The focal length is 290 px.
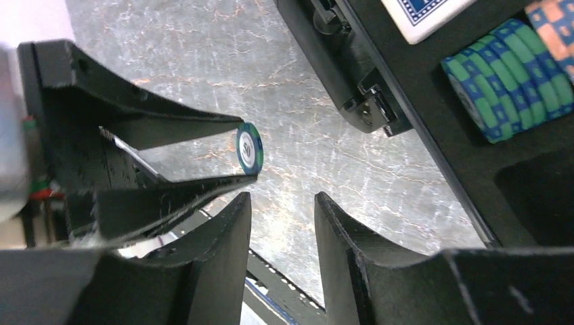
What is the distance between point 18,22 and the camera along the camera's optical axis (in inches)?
21.81

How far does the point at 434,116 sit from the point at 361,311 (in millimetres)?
103

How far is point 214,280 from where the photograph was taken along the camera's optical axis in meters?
0.07

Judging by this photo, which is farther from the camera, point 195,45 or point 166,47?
point 166,47

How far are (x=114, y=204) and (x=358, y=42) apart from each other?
0.17 metres

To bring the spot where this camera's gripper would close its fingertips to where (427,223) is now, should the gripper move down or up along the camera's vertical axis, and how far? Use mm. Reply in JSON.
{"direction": "down", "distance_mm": 27}

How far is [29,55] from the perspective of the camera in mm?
111

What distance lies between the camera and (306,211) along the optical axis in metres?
0.29

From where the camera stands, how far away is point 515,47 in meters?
0.10

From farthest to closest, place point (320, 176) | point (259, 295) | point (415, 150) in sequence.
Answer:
point (259, 295), point (320, 176), point (415, 150)

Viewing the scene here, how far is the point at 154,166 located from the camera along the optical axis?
514 mm

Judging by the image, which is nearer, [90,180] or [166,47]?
[90,180]

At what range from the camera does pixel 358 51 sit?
0.648ft

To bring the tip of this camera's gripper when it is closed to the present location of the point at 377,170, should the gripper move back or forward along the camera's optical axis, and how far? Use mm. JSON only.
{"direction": "forward", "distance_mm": 74}

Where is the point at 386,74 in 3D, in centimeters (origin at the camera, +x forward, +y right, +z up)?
(14.0, 4.9, 4.3)

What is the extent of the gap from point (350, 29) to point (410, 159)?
0.315 ft

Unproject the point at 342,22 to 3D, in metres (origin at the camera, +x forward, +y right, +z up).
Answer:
(0.150, 0.030, 0.073)

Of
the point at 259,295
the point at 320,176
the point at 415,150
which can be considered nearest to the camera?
the point at 415,150

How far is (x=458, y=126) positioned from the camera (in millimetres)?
128

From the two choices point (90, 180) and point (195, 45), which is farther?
point (195, 45)

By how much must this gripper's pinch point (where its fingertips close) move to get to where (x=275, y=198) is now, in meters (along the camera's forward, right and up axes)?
(0.168, -0.009, -0.021)

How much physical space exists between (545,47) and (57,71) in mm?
171

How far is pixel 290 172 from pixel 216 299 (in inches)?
8.67

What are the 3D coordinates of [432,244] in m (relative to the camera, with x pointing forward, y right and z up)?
(0.213, 0.108, -0.059)

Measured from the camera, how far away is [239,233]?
103 mm

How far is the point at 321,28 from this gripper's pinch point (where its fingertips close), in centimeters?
10.0

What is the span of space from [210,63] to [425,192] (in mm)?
246
